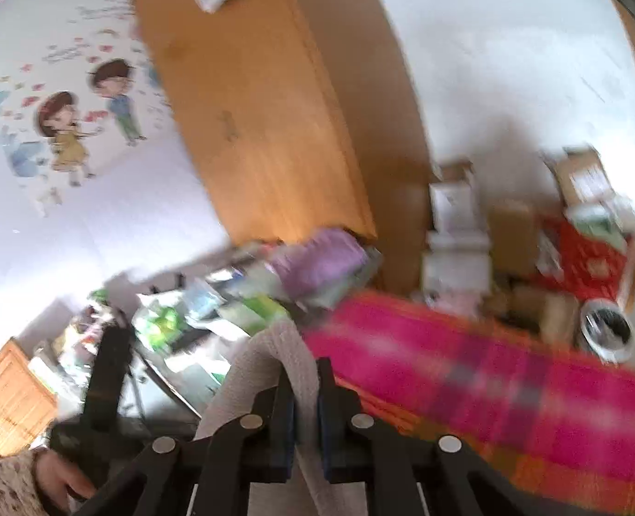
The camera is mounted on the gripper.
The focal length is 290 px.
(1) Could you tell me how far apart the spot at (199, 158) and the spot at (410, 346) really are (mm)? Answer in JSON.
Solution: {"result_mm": 1122}
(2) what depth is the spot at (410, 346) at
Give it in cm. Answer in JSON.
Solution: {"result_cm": 30.1}
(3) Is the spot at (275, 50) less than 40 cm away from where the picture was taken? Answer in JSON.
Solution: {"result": false}
